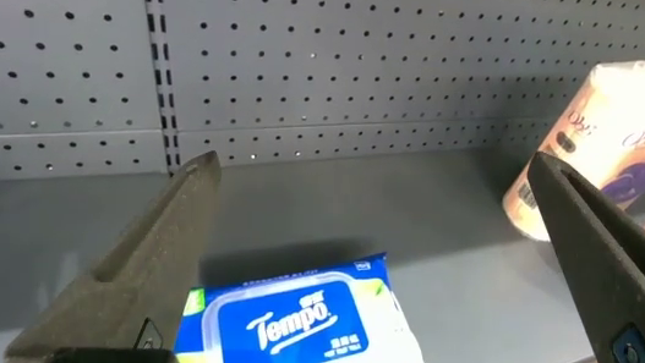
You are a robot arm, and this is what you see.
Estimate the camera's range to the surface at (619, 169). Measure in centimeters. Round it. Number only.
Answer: 39
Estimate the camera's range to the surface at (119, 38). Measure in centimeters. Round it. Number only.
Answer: 33
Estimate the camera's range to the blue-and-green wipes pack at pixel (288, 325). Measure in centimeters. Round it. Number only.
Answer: 28
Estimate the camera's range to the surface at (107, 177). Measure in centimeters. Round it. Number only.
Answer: 42
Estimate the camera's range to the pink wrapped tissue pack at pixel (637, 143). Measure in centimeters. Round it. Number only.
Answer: 36
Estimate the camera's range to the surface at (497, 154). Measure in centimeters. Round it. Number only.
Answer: 56
